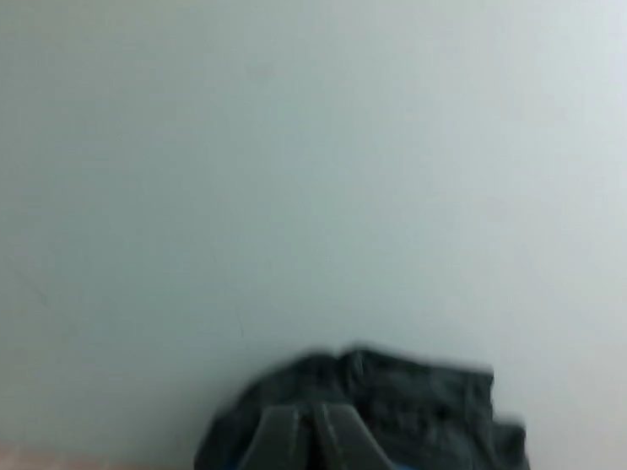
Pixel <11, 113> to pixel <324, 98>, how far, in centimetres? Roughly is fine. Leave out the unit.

27

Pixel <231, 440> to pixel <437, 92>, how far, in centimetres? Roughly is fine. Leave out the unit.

32

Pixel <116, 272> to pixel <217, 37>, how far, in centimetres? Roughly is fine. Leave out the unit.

23

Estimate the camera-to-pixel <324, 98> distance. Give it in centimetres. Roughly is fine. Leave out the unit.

63

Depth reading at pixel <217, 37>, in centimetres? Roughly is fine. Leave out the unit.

62

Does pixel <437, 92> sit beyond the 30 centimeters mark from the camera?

yes

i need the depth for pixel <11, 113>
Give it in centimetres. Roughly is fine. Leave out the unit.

65

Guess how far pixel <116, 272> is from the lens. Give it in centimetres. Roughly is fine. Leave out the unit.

68

